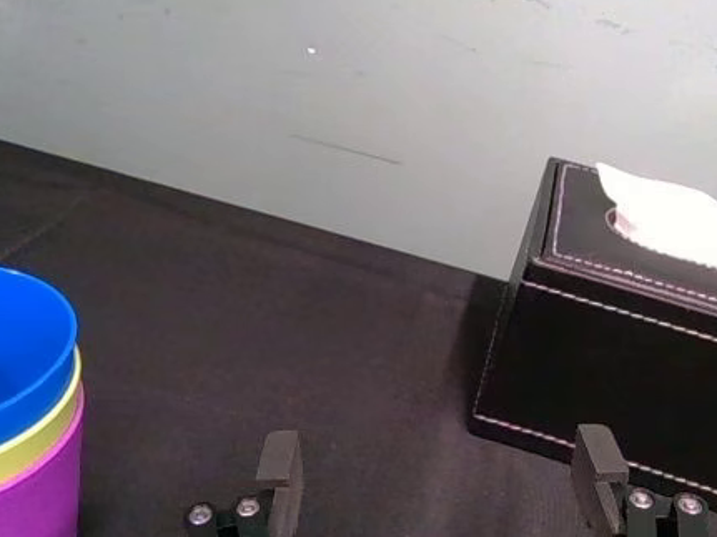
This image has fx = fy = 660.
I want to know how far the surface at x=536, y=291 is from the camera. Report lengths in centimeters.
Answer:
25 cm
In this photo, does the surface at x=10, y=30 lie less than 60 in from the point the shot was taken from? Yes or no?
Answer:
yes
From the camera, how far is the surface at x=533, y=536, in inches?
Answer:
10 in
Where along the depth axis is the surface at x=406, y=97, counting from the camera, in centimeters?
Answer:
65 cm
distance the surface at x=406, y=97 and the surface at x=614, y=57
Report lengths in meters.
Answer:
0.19 m
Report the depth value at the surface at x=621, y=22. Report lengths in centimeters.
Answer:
56 cm
